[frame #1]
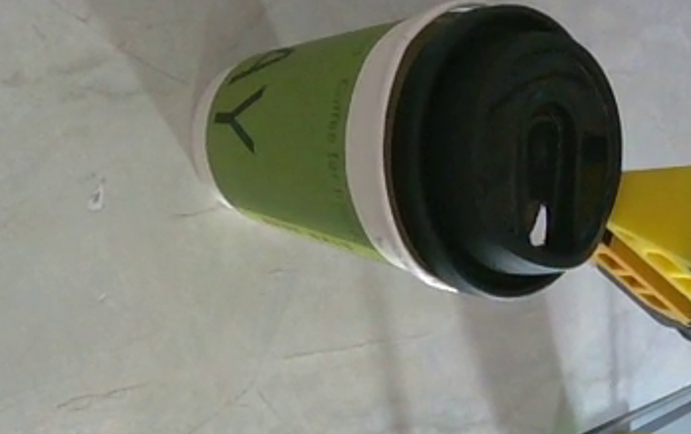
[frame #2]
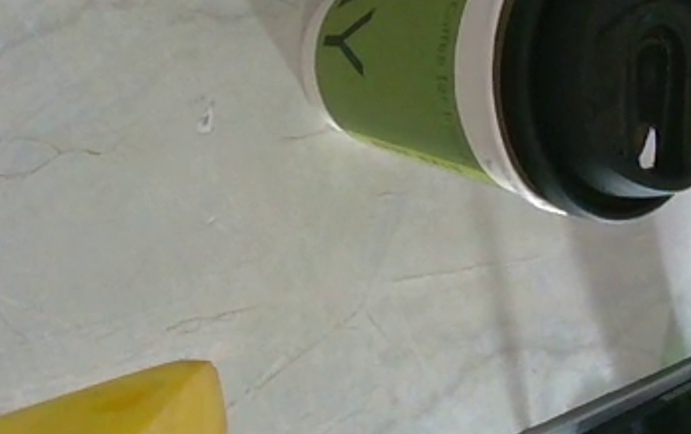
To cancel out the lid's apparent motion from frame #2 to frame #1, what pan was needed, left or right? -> Left.
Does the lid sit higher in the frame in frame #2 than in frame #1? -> Yes.
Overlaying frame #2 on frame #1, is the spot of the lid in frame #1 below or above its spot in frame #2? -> Below.
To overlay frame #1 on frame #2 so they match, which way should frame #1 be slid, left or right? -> Right.
